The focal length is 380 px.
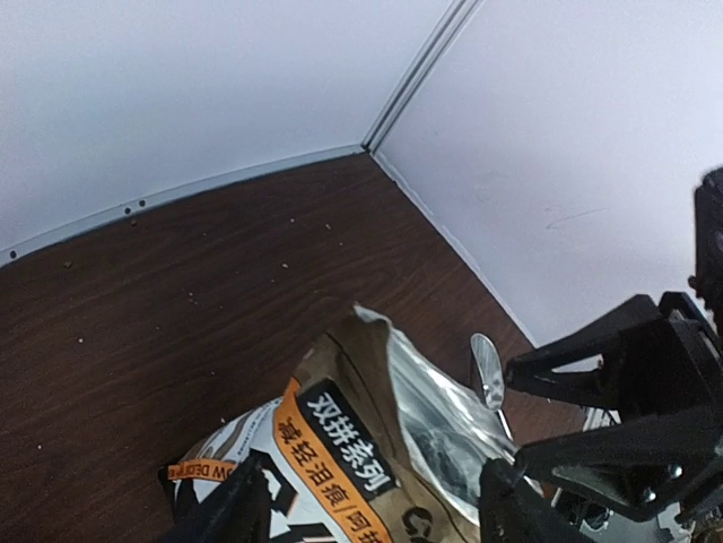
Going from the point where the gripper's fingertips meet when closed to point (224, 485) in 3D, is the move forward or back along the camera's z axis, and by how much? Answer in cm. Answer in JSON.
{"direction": "back", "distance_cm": 1.9}

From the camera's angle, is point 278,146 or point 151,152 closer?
point 151,152

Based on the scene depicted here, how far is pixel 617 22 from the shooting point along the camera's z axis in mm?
409

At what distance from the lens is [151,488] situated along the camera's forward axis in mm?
287

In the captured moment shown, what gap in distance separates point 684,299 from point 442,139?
62.2cm

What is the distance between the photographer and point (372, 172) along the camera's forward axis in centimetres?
72.7

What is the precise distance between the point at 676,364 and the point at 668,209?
20.58 inches

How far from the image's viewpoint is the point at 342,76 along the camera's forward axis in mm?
556

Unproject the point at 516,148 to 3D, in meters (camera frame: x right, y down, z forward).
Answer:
(0.259, -0.238, 0.614)

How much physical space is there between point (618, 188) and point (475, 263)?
316 mm

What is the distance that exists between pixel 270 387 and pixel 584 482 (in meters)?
0.35

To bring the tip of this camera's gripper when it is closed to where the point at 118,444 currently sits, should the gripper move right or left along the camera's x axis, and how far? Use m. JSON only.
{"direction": "left", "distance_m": 0.248}

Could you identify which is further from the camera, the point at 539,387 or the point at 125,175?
the point at 125,175

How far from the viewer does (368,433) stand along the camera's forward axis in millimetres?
145

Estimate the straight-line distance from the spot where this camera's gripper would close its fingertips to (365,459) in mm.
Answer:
56

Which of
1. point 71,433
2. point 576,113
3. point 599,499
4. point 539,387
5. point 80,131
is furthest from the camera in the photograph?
point 576,113

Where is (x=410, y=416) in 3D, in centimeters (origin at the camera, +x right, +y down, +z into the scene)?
(1.4, 4.8, 13.2)

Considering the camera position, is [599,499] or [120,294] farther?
[120,294]

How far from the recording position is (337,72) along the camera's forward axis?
0.54 meters

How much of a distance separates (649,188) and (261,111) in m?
0.62

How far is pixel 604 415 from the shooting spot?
0.67 m

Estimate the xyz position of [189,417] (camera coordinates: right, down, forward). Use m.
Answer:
(-0.187, 0.138, 0.344)

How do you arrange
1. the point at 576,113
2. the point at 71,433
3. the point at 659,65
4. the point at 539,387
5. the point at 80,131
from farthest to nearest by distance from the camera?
the point at 576,113, the point at 659,65, the point at 80,131, the point at 71,433, the point at 539,387

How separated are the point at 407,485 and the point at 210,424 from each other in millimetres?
287

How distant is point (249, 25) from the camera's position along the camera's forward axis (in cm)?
35.8

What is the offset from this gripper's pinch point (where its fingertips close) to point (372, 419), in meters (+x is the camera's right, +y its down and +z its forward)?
(-0.001, 0.000, 0.049)

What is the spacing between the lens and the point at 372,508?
0.15 meters
